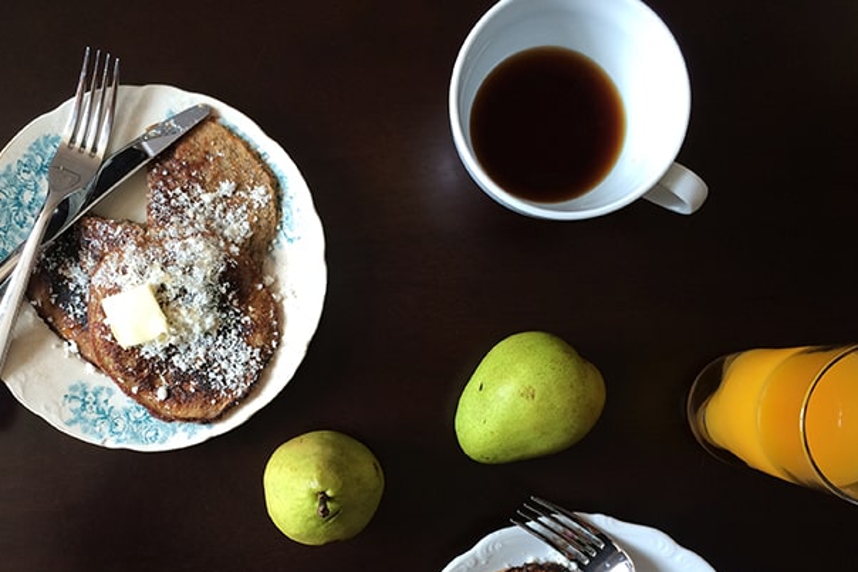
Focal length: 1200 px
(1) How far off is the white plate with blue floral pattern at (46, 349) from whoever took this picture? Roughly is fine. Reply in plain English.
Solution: Looking through the camera, the white plate with blue floral pattern at (46, 349) is about 24 inches away.
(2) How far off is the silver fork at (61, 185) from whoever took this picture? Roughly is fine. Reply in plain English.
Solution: Looking through the camera, the silver fork at (61, 185) is about 23 inches away.
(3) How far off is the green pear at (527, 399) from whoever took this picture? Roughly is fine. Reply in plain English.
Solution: Looking through the camera, the green pear at (527, 399) is about 22 inches away.
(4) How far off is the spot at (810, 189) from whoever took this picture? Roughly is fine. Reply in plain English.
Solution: Looking through the camera, the spot at (810, 189) is about 24 inches away.
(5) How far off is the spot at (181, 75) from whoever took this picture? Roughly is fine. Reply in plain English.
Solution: Looking through the camera, the spot at (181, 75) is about 24 inches away.
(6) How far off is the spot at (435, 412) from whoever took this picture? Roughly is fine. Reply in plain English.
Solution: Looking through the camera, the spot at (435, 412) is about 24 inches away.
